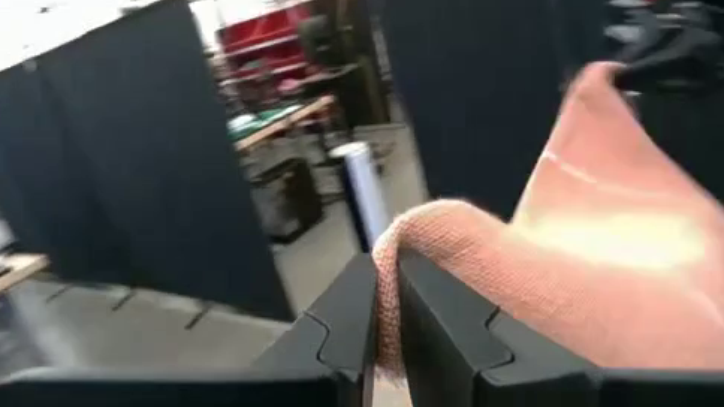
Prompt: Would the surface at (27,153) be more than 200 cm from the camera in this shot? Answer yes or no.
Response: Yes.

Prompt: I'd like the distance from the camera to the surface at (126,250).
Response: 318 cm from the camera.

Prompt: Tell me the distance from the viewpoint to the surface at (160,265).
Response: About 306 cm from the camera.

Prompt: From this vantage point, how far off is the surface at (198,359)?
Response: Roughly 258 cm.

